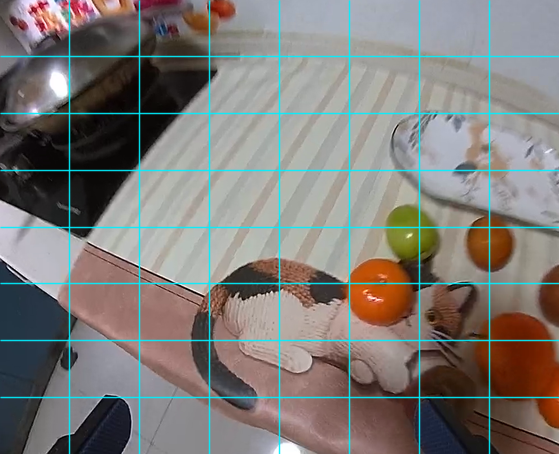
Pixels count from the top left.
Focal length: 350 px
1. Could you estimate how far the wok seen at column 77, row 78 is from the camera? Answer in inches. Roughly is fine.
17 inches.
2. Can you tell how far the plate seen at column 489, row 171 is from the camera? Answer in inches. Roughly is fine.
15 inches.
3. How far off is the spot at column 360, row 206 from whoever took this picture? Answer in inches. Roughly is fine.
16 inches.
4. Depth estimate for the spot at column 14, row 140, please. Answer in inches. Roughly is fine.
17 inches.
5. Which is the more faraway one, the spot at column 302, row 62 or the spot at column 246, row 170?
The spot at column 302, row 62.
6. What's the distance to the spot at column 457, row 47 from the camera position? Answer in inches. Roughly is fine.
18 inches.
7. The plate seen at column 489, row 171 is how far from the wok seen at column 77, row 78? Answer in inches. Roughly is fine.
23 inches.
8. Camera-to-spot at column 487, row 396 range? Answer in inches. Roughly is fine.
10 inches.
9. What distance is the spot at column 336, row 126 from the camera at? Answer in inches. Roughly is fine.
19 inches.
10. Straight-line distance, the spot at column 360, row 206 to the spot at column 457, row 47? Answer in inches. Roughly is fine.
13 inches.
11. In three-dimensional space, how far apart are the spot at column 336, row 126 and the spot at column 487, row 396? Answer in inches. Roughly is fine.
15 inches.
